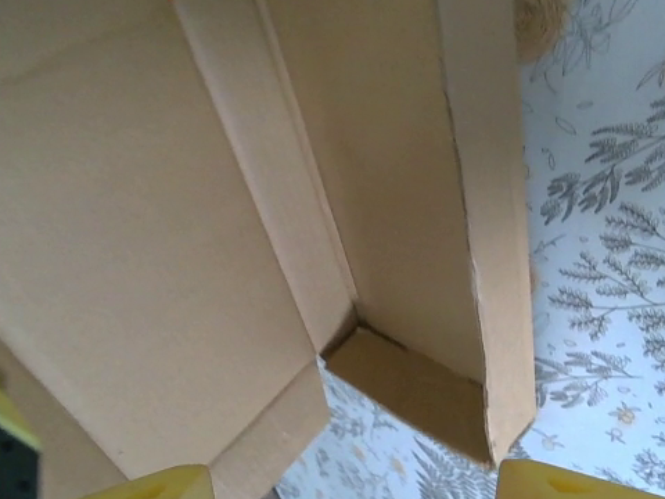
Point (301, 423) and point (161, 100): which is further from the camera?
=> point (301, 423)
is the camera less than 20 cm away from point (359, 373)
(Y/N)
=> N
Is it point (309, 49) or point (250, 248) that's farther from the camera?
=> point (250, 248)
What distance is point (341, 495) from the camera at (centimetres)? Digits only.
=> 59.6
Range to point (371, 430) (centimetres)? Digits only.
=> 49.9
